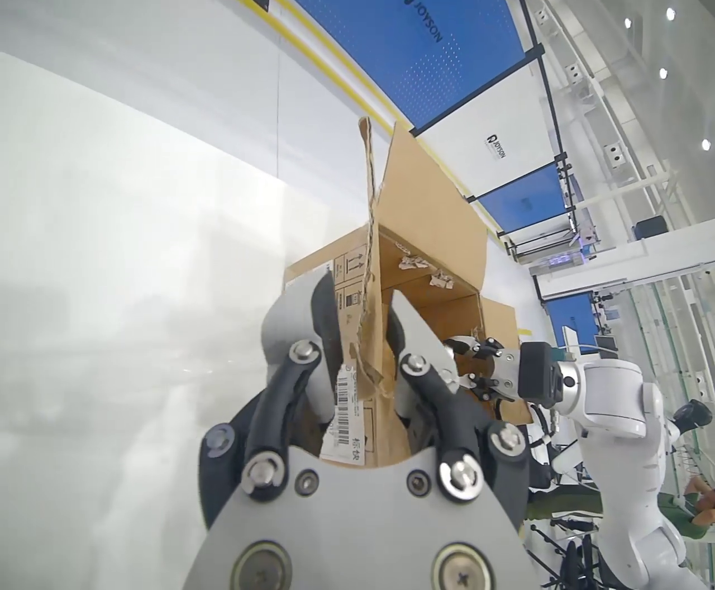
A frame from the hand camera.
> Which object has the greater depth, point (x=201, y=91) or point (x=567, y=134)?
Point (x=567, y=134).
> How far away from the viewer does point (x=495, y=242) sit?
163 inches.
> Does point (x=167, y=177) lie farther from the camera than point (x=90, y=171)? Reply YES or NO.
YES.
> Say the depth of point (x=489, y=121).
90 inches.
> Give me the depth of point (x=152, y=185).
11 inches.
